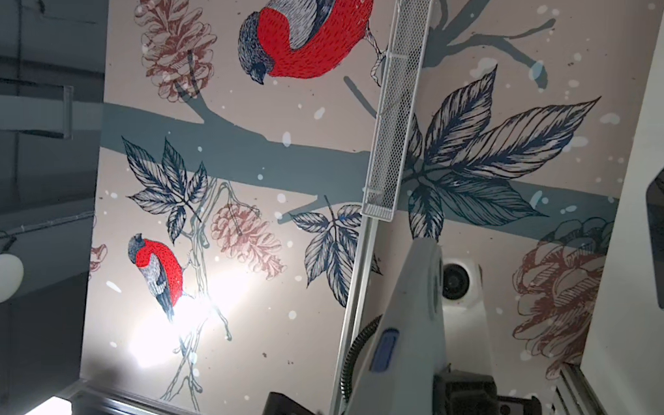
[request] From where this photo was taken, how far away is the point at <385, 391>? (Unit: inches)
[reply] about 4.3in
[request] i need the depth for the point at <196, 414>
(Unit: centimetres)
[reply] about 92.9cm
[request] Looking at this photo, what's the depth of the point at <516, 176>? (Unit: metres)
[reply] about 0.712m
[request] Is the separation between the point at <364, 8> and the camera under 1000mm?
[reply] yes
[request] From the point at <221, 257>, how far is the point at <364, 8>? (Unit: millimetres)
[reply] about 507mm
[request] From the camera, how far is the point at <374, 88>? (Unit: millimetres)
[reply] about 753mm
